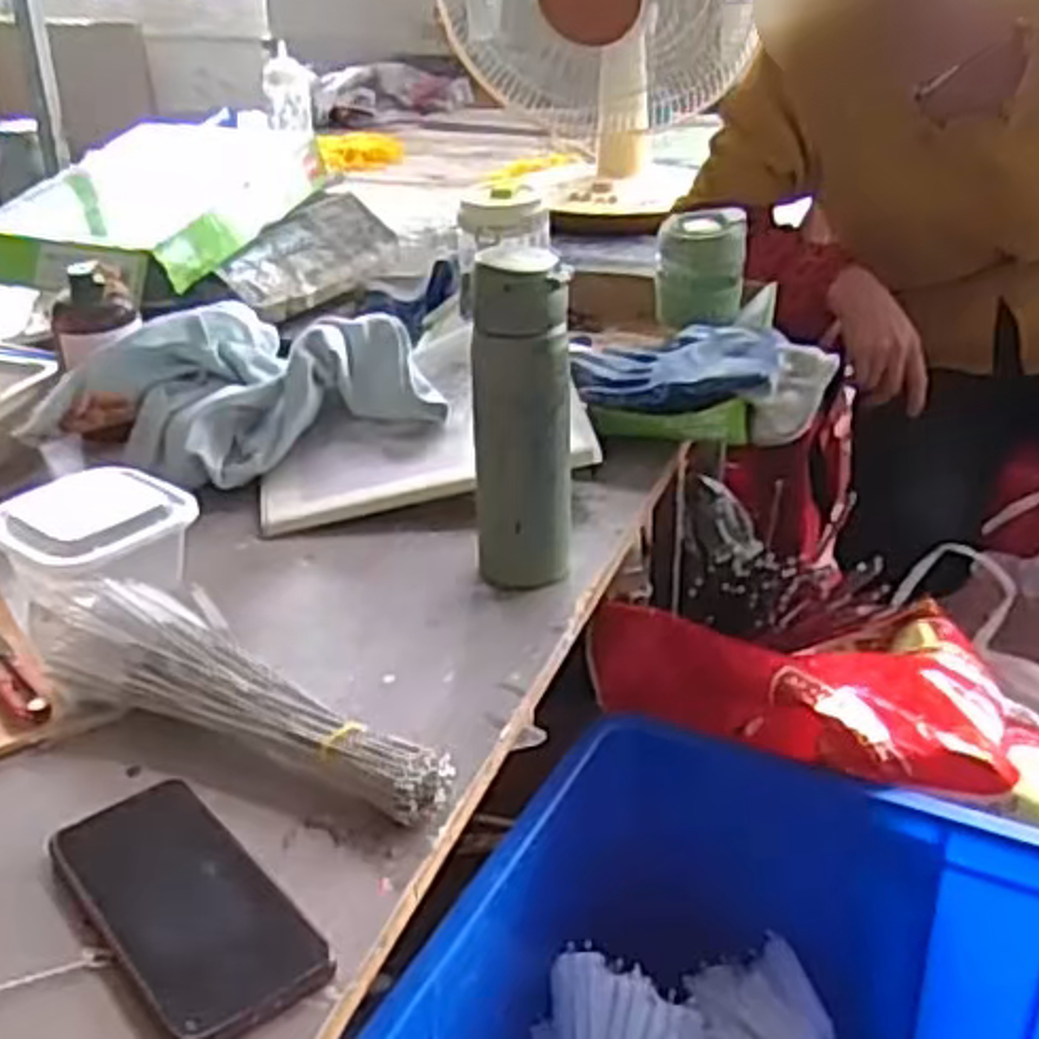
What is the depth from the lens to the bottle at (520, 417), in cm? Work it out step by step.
Edges: (522, 245), (520, 590)
Physical size parallel to the image plane ≈ 23.2 cm
Apparent size = √((522 − 520)² + (590 − 245)²) = 345 px
Focal length ≈ 1210 px
Depth = focal length × physical size / apparent size = 1210 × 23.2 / 345 = 81.4 cm
